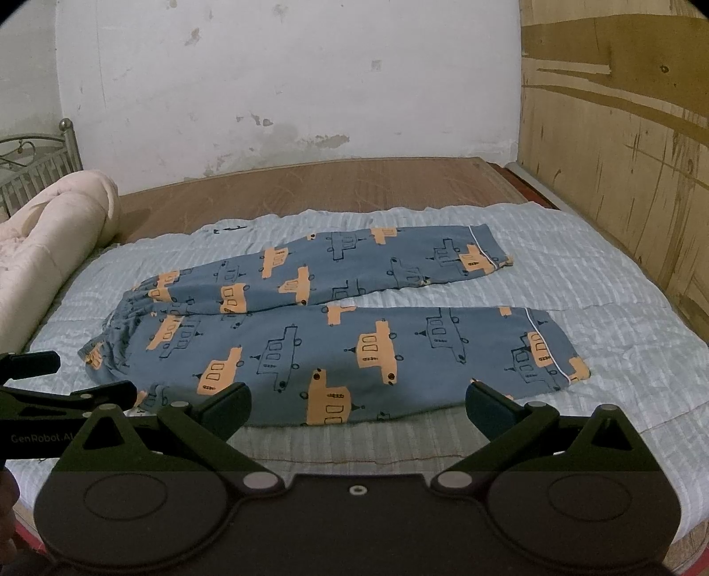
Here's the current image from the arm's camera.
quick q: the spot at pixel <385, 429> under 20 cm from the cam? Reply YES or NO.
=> NO
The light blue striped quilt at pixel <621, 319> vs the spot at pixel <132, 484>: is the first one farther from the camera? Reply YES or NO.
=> YES
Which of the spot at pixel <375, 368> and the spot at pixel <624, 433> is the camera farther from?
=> spot at pixel <375, 368>
